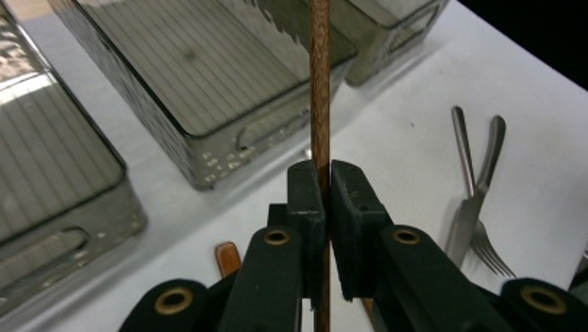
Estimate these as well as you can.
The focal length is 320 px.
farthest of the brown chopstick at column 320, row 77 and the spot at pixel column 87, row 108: the spot at pixel column 87, row 108
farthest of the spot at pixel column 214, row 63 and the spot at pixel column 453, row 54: the spot at pixel column 453, row 54
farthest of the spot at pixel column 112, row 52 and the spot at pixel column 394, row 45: the spot at pixel column 394, row 45
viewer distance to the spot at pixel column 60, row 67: 27.3 centimetres
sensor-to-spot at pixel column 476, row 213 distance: 27.9 centimetres
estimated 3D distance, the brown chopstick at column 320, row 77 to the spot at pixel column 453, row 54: 38.1 centimetres
